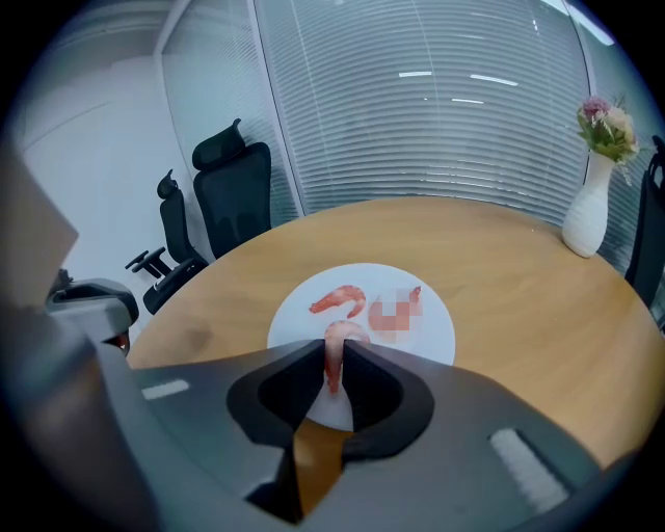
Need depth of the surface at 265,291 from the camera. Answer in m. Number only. 0.193
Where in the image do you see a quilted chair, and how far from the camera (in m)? not visible
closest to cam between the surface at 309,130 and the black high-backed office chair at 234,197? surface at 309,130
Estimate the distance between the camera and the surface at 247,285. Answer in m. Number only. 0.210
